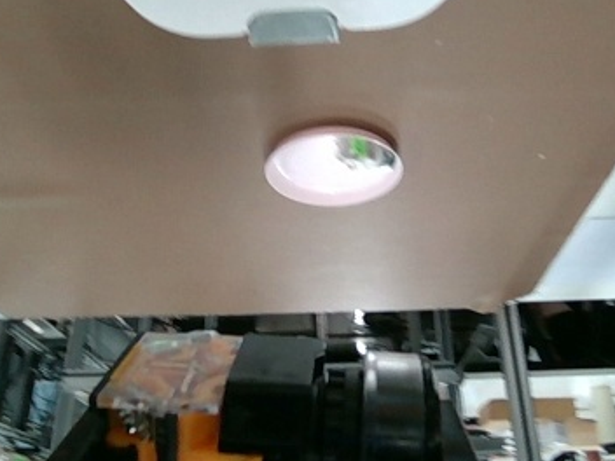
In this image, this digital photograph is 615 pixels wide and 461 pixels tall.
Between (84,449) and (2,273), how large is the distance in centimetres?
124.6

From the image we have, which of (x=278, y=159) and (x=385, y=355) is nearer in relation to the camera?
(x=385, y=355)

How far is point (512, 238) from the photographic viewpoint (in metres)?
1.14

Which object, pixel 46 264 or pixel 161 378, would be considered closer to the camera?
pixel 161 378

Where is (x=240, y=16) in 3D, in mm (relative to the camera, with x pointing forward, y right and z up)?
(462, -47, 148)

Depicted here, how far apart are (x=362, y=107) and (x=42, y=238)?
0.62m

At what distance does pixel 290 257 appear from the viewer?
47.63 inches

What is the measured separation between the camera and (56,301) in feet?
4.57

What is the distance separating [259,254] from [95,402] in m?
1.06

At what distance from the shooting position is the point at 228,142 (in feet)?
2.87

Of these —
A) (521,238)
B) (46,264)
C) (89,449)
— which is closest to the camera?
(89,449)

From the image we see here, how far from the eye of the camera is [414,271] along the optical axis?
1.27 meters

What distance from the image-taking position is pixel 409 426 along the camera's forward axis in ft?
0.43

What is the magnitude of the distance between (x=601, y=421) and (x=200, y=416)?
229.3 cm

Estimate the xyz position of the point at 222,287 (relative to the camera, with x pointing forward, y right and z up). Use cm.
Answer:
(133.0, -16.5, -10.9)

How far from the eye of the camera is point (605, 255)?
1.26m

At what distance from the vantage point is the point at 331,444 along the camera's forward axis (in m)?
0.13

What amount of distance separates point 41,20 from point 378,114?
391 mm

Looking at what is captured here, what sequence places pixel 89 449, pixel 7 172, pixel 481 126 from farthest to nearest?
pixel 7 172, pixel 481 126, pixel 89 449

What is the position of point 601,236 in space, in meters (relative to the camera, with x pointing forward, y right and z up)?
(1.177, 0.515, -0.010)

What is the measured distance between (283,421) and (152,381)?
28 millimetres

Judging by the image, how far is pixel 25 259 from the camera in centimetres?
120.7

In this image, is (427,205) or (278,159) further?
(427,205)
